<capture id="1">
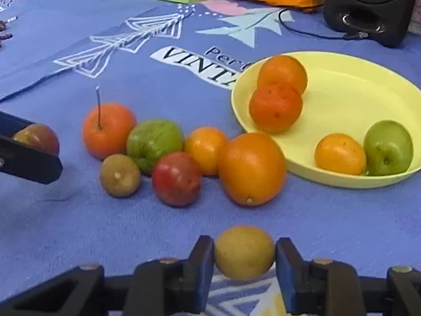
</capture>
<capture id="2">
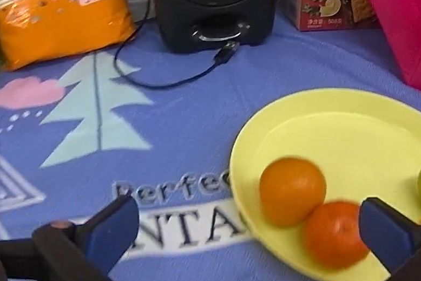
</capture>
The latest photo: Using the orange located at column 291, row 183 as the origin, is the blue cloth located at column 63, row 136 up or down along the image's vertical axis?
up
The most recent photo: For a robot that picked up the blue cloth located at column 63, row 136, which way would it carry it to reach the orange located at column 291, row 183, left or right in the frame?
right
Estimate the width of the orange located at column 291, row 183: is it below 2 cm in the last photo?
no
